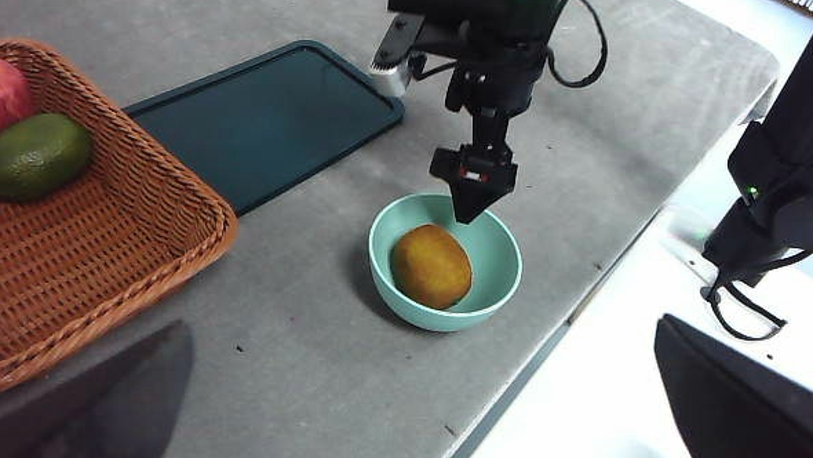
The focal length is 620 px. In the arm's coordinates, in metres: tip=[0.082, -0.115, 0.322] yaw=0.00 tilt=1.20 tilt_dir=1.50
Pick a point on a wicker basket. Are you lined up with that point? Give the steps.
Wicker basket: pixel (99, 251)
Where the gripper would land if lowered vertically: below the picture
Offset right in the picture ≈ -0.195 m
Offset up in the picture ≈ 0.241 m
Picture right, in the arm's axes = (cos(yaw), sin(yaw)) = (cos(0.00), sin(0.00)) = (1.000, 0.000)
Picture up, in the arm's axes = (-sin(yaw), cos(yaw)) = (0.000, 1.000)
Move = offset right × picture right + offset up × picture up = -0.195 × (1.000, 0.000) + 0.241 × (0.000, 1.000) = (-0.195, 0.241) m
New position = tip + move = (0.082, -0.115) + (-0.195, 0.241) = (-0.113, 0.126) m
Length of the move = √((-0.195)² + 0.241²) = 0.310 m
Lined up (within 0.02 m)? 0.310 ≥ 0.02, so no
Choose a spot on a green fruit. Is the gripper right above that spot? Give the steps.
Green fruit: pixel (29, 156)
Where the gripper would land if lowered vertically: below the picture
Offset right in the picture ≈ -0.249 m
Offset up in the picture ≈ 0.280 m
Picture right, in the arm's axes = (cos(yaw), sin(yaw)) = (cos(0.00), sin(0.00)) = (1.000, 0.000)
Picture up, in the arm's axes = (-sin(yaw), cos(yaw)) = (0.000, 1.000)
Move = offset right × picture right + offset up × picture up = -0.249 × (1.000, 0.000) + 0.280 × (0.000, 1.000) = (-0.249, 0.280) m
New position = tip + move = (0.082, -0.115) + (-0.249, 0.280) = (-0.167, 0.165) m
Length of the move = √((-0.249)² + 0.280²) = 0.375 m
Lined up (within 0.02 m)? 0.375 ≥ 0.02, so no
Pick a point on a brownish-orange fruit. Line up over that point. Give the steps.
Brownish-orange fruit: pixel (433, 266)
Where the gripper would land if lowered vertically: below the picture
Offset right in the picture ≈ 0.051 m
Offset up in the picture ≈ 0.242 m
Picture right, in the arm's axes = (cos(yaw), sin(yaw)) = (cos(0.00), sin(0.00)) = (1.000, 0.000)
Picture up, in the arm's axes = (-sin(yaw), cos(yaw)) = (0.000, 1.000)
Move = offset right × picture right + offset up × picture up = 0.051 × (1.000, 0.000) + 0.242 × (0.000, 1.000) = (0.051, 0.242) m
New position = tip + move = (0.082, -0.115) + (0.051, 0.242) = (0.133, 0.127) m
Length of the move = √(0.051² + 0.242²) = 0.247 m
Lined up already (within 0.02 m)? 0.247 ≥ 0.02, so no
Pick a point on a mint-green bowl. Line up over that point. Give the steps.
Mint-green bowl: pixel (494, 266)
Where the gripper would land if lowered vertically: below the picture
Offset right in the picture ≈ 0.103 m
Offset up in the picture ≈ 0.259 m
Picture right, in the arm's axes = (cos(yaw), sin(yaw)) = (cos(0.00), sin(0.00)) = (1.000, 0.000)
Picture up, in the arm's axes = (-sin(yaw), cos(yaw)) = (0.000, 1.000)
Move = offset right × picture right + offset up × picture up = 0.103 × (1.000, 0.000) + 0.259 × (0.000, 1.000) = (0.103, 0.259) m
New position = tip + move = (0.082, -0.115) + (0.103, 0.259) = (0.185, 0.144) m
Length of the move = √(0.103² + 0.259²) = 0.279 m
Lined up already (within 0.02 m)? 0.279 ≥ 0.02, so no
